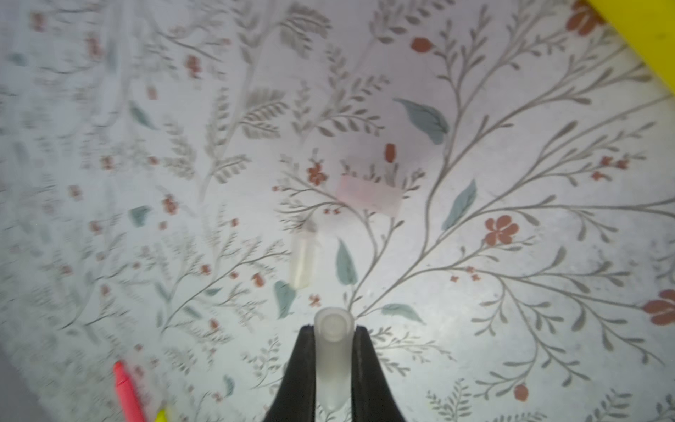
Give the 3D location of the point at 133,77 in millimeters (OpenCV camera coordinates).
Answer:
(-161, -99, 182)

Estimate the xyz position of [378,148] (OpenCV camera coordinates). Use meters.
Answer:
(0.024, -0.034, 0.135)

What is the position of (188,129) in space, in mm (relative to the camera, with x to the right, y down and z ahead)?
(-113, -58, 177)

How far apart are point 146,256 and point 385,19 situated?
276mm

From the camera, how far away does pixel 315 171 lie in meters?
0.151

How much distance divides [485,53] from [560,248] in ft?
0.314

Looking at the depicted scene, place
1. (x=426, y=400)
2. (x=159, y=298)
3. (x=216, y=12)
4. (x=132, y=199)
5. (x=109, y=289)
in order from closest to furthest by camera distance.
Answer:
(x=216, y=12), (x=426, y=400), (x=132, y=199), (x=159, y=298), (x=109, y=289)

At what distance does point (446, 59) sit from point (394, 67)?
0.025m

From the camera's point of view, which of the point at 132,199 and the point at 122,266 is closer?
the point at 132,199

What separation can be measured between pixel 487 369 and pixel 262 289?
6.33 inches

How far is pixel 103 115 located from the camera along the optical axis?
0.671 ft

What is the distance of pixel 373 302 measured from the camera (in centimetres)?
16.1

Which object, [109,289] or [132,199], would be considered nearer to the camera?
[132,199]

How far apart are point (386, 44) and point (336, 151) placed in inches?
2.28

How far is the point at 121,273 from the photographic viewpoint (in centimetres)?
25.6

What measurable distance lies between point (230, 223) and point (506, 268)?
184 mm

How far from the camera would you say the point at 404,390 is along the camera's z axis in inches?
6.71

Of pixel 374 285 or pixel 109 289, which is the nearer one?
pixel 374 285

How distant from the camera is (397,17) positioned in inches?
4.57

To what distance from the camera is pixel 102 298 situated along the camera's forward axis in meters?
0.283

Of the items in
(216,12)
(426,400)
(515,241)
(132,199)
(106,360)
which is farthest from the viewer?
(106,360)

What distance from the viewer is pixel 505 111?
0.112m

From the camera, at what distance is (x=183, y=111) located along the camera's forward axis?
17.5 cm
